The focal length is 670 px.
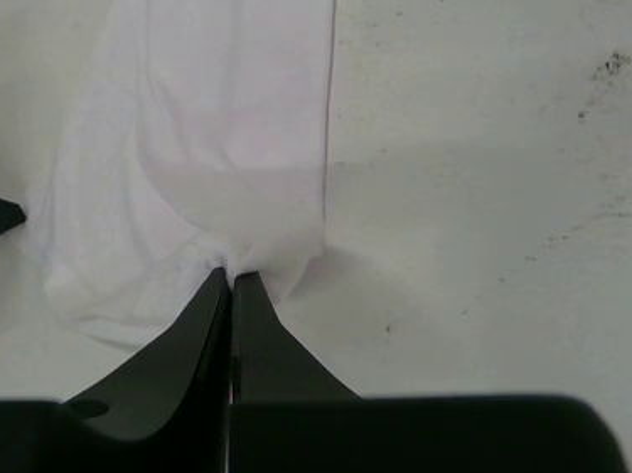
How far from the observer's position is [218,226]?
1.026 feet

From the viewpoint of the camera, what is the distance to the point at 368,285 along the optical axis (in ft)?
0.85

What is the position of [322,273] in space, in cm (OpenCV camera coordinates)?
(0.2, 1.5, 27.1)

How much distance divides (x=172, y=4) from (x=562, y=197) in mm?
241

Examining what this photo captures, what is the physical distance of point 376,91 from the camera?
0.882 feet

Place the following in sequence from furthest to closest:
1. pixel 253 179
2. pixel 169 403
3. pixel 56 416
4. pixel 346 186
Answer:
pixel 253 179, pixel 346 186, pixel 169 403, pixel 56 416

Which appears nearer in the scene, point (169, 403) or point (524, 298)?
point (169, 403)

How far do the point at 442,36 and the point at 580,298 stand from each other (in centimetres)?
11.0

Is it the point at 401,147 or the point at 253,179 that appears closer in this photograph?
the point at 401,147

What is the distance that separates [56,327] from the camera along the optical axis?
1.235 ft

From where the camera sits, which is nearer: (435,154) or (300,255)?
(435,154)

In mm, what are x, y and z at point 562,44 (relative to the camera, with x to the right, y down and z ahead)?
(83, -65, 227)

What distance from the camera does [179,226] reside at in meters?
0.33

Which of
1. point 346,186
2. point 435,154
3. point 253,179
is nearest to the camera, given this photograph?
point 435,154

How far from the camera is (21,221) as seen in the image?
0.41 metres

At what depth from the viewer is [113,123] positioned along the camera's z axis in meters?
0.38

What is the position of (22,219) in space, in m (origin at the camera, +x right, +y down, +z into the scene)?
(-0.187, -0.010, 0.409)

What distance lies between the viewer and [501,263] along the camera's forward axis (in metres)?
0.23

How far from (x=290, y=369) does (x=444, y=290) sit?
6.21 inches

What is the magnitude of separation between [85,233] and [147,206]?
55mm

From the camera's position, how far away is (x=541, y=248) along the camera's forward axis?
222mm

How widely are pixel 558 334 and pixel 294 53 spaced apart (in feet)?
0.54

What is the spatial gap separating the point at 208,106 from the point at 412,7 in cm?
11.5
